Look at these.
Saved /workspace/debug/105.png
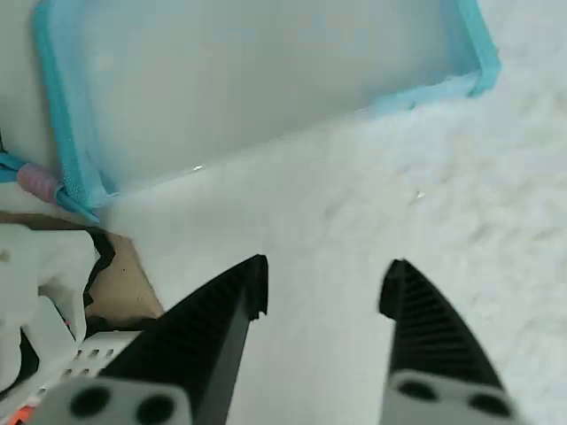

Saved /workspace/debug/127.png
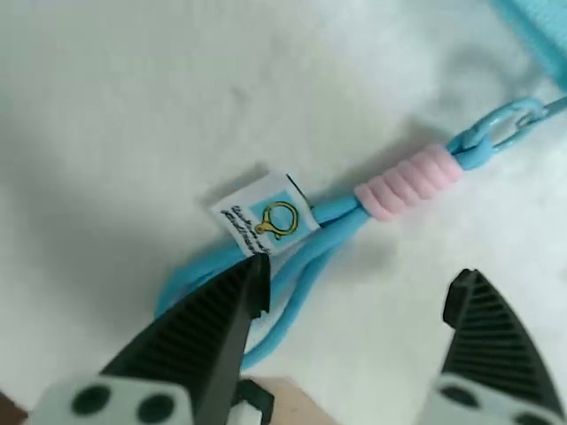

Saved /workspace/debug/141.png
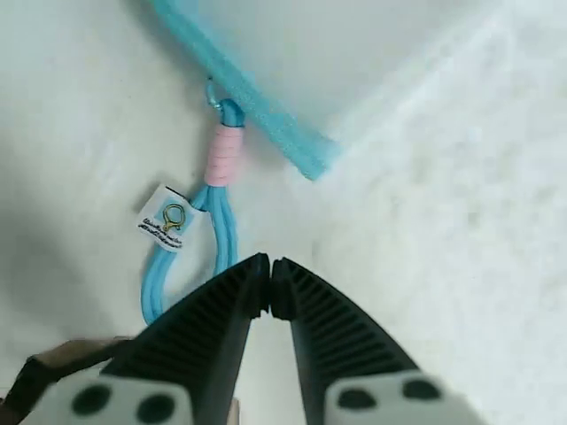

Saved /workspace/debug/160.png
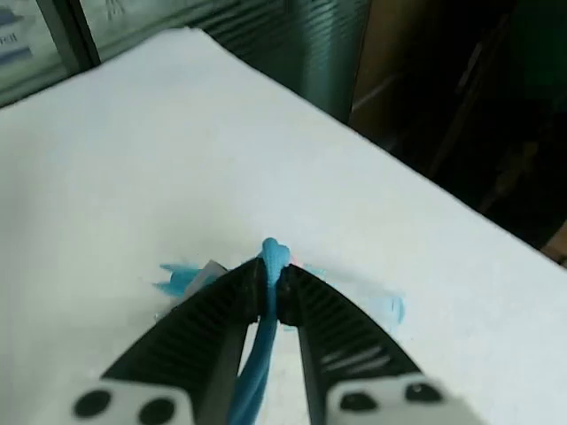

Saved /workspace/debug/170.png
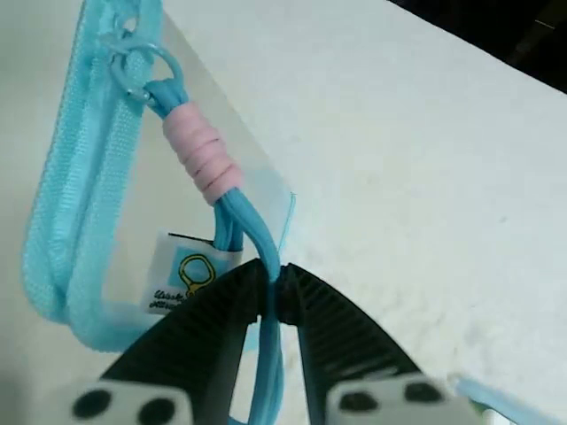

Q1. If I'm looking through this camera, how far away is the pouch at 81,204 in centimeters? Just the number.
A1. 12.5

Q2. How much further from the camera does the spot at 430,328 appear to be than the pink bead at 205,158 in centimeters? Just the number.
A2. 17.6

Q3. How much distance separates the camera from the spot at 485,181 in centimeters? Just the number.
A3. 34.1

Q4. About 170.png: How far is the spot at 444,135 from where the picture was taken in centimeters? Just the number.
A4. 35.6

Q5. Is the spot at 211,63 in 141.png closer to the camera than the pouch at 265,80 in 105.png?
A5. Yes.

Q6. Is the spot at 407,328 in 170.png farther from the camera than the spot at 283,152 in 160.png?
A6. No.

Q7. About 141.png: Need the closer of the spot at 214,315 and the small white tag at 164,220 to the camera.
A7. spot at 214,315

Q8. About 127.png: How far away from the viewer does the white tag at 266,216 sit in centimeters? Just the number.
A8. 15.4

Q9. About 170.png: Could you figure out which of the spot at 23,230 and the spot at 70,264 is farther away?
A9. spot at 23,230

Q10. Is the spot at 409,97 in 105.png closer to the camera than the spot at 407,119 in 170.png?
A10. Yes.

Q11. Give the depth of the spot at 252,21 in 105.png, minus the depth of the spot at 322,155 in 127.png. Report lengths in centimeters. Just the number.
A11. 7.6

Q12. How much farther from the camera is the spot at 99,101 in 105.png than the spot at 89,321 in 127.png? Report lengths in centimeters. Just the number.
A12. 4.3

